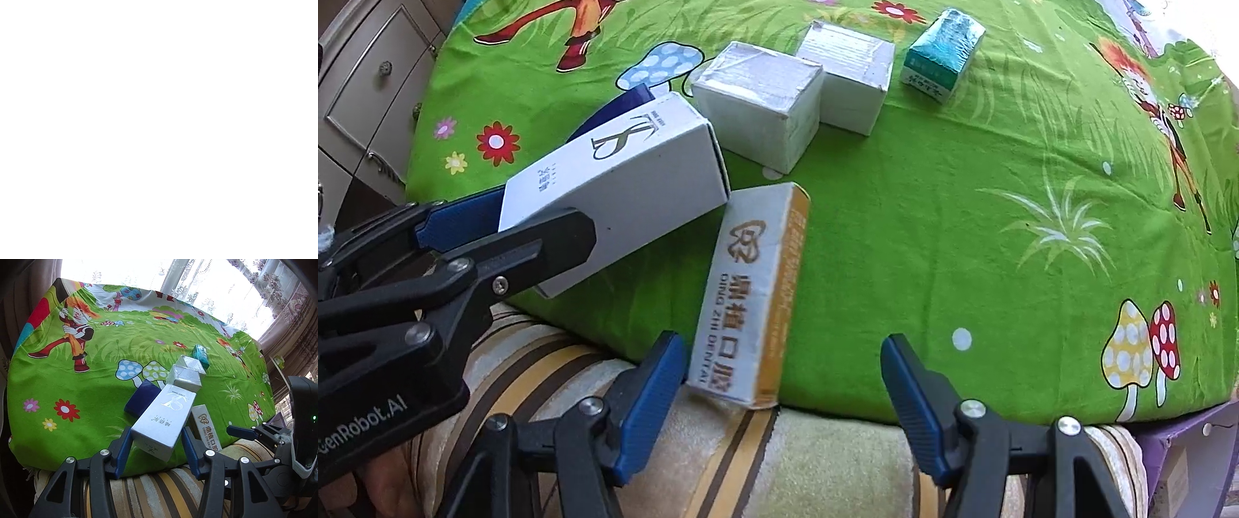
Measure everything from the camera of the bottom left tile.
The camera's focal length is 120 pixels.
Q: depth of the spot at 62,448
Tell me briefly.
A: 92 millimeters or so.
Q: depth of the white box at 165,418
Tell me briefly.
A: 117 millimeters or so.
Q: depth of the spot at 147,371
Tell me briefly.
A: 207 millimeters or so.
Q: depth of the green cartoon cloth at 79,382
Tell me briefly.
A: 153 millimeters or so.
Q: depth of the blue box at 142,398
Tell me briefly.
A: 146 millimeters or so.
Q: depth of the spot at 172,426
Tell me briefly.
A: 111 millimeters or so.
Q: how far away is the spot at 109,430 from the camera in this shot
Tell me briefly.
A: It's 138 millimeters away.
